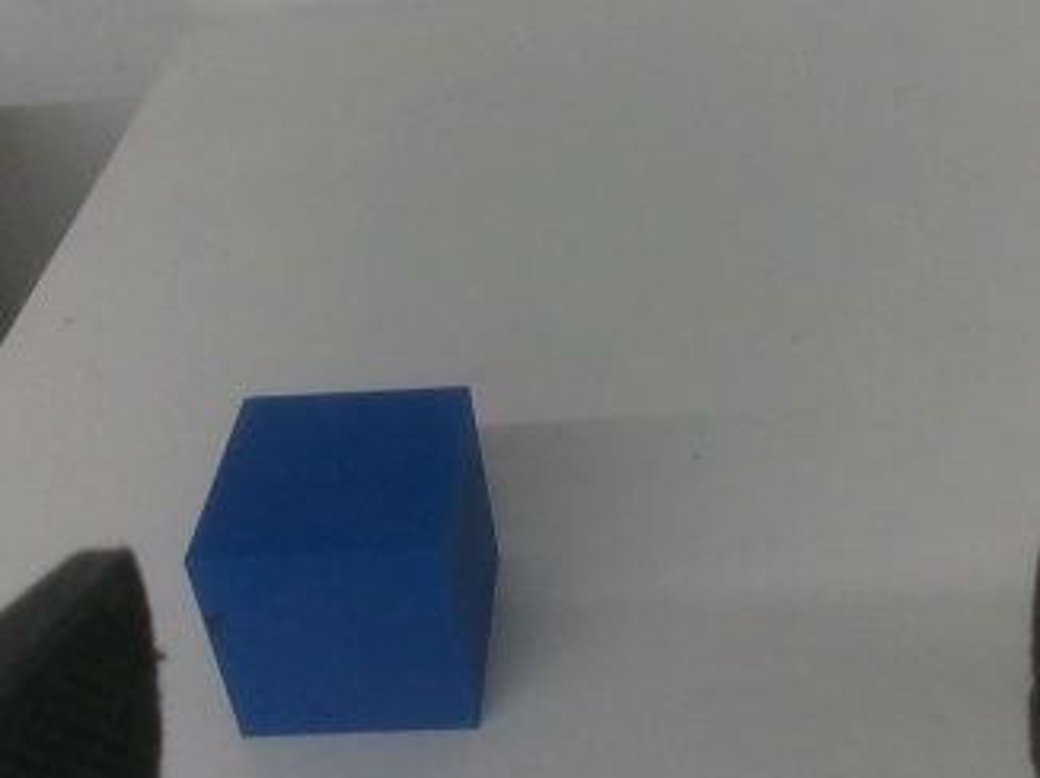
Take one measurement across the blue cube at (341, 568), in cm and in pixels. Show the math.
True size: about 6.4 cm
Edge pixels: (335, 396), (347, 731)
Size in pixels = sqrt((347 - 335)^2 + (731 - 396)^2) = 335 px
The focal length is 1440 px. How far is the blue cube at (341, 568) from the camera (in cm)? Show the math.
Distance = focal length * true size / size in pixels = 1440 * 6.4 / 335 = 27.5 cm
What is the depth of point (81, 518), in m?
0.346
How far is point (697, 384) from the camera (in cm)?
37.0
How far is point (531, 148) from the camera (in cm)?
48.8
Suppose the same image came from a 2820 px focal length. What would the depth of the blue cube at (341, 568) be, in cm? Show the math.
Distance = focal length * true size / size in pixels = 2820 * 6.4 / 335 = 53.9 cm
